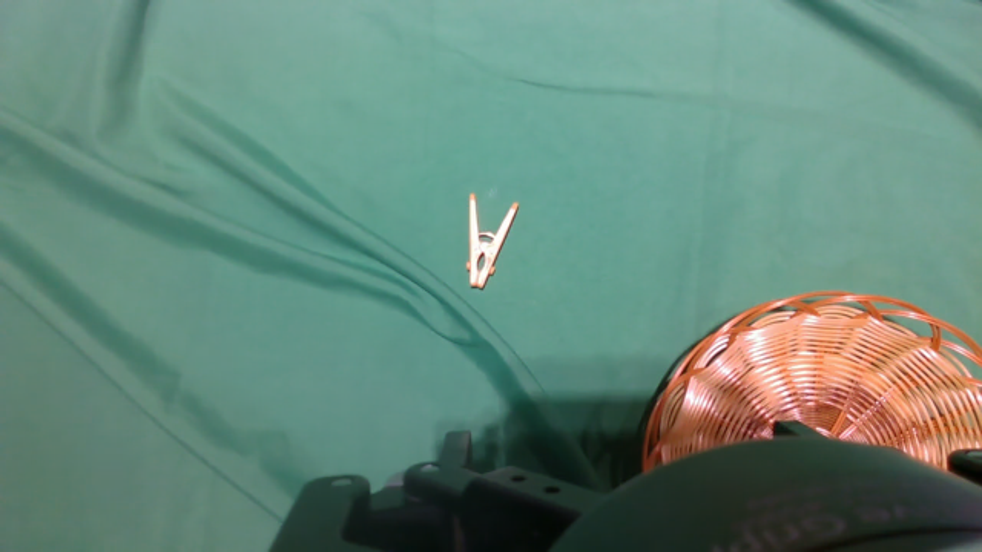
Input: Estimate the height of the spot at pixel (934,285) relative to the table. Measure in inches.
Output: Its height is 0.0 inches.
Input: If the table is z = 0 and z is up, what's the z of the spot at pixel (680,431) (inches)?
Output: It's 0.9 inches up.
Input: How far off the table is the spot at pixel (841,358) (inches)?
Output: It's 0.7 inches up.
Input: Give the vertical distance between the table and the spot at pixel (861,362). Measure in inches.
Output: It's 0.6 inches up.
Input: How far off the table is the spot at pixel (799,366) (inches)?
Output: Its height is 0.6 inches.
